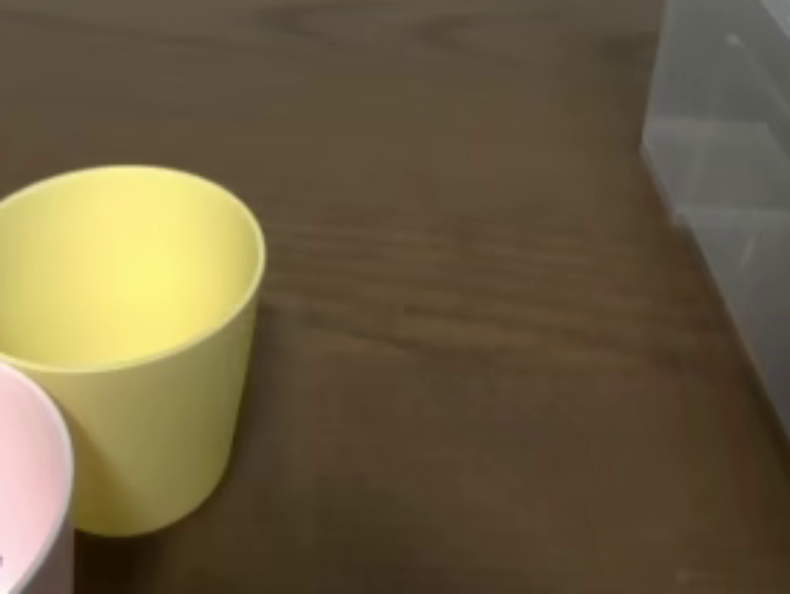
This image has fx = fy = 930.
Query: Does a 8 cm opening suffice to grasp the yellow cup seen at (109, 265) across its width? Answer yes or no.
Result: yes
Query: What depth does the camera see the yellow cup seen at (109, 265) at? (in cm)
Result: I'd estimate 27.4 cm.
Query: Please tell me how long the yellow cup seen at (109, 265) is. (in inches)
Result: 3.7 in, roughly.
